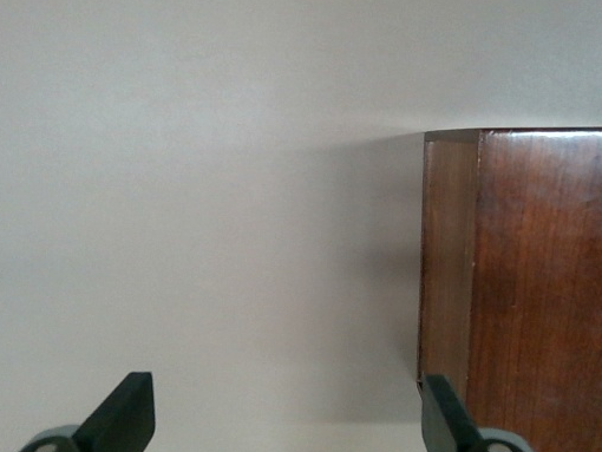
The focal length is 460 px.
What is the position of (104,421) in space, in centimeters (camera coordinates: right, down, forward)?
(-5.1, 5.1, 12.0)

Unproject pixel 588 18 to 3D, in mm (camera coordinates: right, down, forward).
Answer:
(349, -252, 538)

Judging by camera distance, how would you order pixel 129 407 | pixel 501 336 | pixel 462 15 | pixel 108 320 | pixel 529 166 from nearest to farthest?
pixel 129 407
pixel 529 166
pixel 501 336
pixel 462 15
pixel 108 320

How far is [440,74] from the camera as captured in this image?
560 mm

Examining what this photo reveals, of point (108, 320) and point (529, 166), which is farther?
point (108, 320)

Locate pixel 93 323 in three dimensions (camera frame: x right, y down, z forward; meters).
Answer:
(-0.288, 0.136, 0.643)

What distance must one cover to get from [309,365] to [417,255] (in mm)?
214

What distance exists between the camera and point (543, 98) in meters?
0.56

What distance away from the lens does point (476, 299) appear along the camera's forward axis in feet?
1.29

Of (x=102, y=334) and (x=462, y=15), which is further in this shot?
(x=102, y=334)

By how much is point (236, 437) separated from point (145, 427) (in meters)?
0.57

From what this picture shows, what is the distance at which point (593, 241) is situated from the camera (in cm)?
37.7

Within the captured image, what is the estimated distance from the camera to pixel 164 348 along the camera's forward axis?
2.116ft

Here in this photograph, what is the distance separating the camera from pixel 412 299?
61.4 centimetres

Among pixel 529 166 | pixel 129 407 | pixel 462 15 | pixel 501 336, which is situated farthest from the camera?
pixel 462 15

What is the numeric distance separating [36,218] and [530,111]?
2.163 feet

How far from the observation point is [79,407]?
0.67 metres

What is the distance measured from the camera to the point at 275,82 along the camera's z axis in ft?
1.88

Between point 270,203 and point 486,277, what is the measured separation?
30.1 centimetres

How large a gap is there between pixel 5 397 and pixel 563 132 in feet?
2.56

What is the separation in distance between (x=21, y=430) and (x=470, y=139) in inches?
28.70

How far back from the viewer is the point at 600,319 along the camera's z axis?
0.39 metres

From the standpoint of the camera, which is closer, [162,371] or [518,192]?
[518,192]
